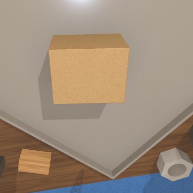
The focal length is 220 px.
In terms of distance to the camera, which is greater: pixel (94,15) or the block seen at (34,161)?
the block seen at (34,161)
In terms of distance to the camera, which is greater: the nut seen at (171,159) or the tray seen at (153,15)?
the nut
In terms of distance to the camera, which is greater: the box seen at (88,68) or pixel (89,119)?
pixel (89,119)
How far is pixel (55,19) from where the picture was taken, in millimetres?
213 millimetres
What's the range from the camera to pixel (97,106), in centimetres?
27.0 centimetres
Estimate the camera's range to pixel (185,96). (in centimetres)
27.2 centimetres
